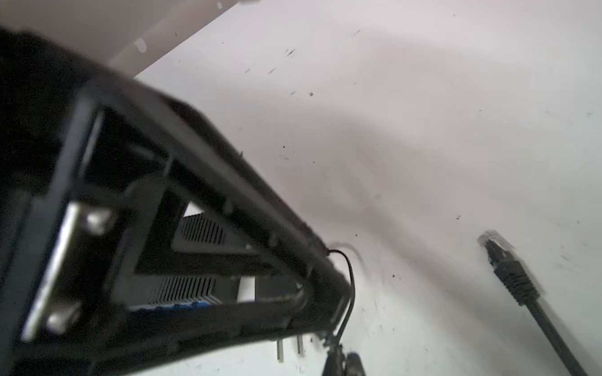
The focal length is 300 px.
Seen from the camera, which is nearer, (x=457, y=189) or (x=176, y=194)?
(x=176, y=194)

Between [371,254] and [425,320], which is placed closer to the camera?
[425,320]

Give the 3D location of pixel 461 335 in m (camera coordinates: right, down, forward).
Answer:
(0.092, 0.078, 0.158)

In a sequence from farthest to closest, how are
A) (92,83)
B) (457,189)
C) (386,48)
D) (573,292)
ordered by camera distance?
1. (386,48)
2. (457,189)
3. (573,292)
4. (92,83)

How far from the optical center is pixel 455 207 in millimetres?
202

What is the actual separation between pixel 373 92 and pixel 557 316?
0.764 ft

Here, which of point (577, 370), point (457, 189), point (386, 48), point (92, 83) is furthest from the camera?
point (386, 48)

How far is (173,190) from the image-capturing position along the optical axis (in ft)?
0.23

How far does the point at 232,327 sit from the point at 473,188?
190 millimetres

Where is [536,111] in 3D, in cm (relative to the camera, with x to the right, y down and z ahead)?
(19.1, -5.9, 22.0)

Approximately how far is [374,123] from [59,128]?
0.805 ft

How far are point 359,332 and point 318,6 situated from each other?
43.7 cm

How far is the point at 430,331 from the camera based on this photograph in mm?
166

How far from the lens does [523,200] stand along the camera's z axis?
0.610 ft

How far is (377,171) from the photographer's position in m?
0.25

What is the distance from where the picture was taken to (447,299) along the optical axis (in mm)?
172

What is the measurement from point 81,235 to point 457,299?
0.590 ft

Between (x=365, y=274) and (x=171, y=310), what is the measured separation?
0.463 ft

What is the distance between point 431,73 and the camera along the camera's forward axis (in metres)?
0.29

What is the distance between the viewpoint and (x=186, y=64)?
0.49 metres

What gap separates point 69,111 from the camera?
69mm

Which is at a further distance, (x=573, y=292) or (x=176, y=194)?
(x=573, y=292)

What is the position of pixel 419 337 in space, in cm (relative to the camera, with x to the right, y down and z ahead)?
(7.0, 8.2, 16.6)
